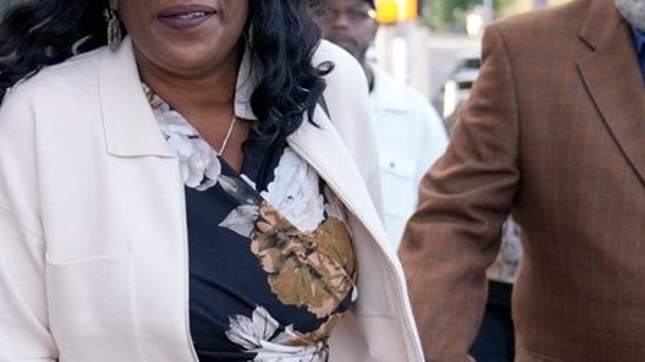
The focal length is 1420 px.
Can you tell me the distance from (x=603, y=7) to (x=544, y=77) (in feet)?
0.92

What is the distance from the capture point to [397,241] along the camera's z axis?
17.2 ft

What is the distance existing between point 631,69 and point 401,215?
6.82 ft

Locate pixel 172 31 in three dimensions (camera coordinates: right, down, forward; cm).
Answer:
(-27, -27, 254)

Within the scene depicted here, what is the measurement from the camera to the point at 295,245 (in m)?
2.54

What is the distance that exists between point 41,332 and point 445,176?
1397 millimetres

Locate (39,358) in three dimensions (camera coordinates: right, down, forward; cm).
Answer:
(-47, 29, 240)

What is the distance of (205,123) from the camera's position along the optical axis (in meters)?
2.62

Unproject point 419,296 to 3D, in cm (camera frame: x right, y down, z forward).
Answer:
(23, 28, 340)

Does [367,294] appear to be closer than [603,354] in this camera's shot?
Yes

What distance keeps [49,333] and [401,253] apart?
4.37 feet

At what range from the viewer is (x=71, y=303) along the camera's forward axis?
7.73 ft

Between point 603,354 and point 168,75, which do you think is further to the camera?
point 603,354

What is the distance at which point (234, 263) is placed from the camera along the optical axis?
8.07 ft

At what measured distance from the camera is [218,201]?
8.23ft

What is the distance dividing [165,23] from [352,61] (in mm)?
501

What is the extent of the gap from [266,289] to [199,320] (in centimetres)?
14

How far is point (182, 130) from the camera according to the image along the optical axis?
2565 millimetres

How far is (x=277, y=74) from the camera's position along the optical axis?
2.65 m

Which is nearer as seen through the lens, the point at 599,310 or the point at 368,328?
the point at 368,328

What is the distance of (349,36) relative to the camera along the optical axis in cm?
591
